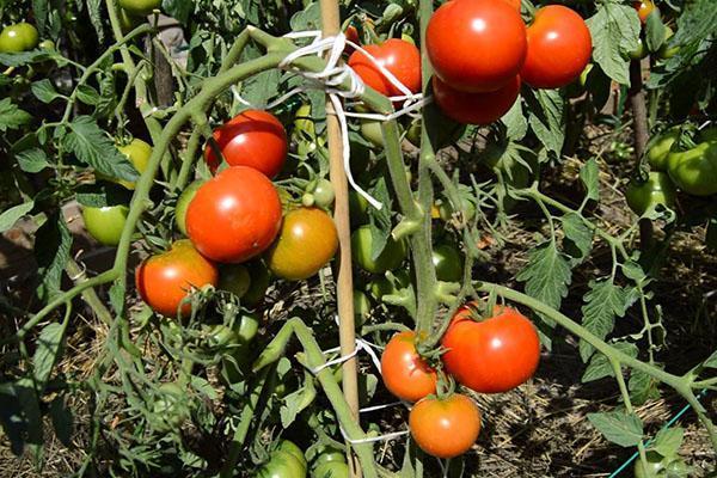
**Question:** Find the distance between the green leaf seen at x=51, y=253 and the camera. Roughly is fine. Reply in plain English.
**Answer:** 98 centimetres or so.

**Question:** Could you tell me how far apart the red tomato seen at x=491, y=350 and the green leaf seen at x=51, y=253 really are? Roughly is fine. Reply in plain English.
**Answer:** Estimated: 36 centimetres.

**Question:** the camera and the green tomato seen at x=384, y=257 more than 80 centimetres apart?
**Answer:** yep

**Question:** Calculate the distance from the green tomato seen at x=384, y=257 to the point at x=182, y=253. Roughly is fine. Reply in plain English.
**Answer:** Approximately 21 centimetres.

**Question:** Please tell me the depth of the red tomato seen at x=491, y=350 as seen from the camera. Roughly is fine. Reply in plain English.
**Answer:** 90 centimetres, roughly.

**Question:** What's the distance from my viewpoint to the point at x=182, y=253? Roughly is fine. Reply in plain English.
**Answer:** It's 90 centimetres away.

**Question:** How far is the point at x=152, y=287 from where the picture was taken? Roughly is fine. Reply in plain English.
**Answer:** Somewhere near 89 centimetres.

